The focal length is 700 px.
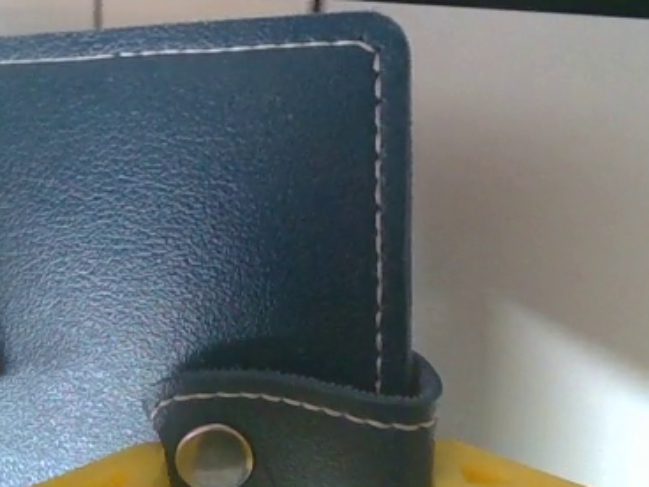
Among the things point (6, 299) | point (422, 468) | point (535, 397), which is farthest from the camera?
point (535, 397)

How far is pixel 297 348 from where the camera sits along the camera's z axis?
83mm

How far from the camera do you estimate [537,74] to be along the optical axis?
0.112m

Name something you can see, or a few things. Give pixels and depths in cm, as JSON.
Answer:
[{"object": "snap strap", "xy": [298, 454], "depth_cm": 8.1}]

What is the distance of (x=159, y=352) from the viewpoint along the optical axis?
0.091 m

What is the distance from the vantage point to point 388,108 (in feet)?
0.247

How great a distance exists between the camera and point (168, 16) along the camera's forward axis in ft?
0.604

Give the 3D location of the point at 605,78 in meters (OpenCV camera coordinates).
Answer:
(0.041, -0.024, 0.105)

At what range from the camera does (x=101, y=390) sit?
0.315ft

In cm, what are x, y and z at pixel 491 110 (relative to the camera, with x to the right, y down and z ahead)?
(2.8, -2.3, 11.9)

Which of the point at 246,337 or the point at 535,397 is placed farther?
the point at 535,397

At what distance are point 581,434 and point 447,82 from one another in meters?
0.064

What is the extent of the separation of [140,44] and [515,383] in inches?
3.33

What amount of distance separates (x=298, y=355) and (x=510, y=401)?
57 mm

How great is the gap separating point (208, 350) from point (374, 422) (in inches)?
0.92

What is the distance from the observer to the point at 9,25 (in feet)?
0.872

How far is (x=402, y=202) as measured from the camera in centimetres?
7.8

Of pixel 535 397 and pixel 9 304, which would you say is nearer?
pixel 9 304
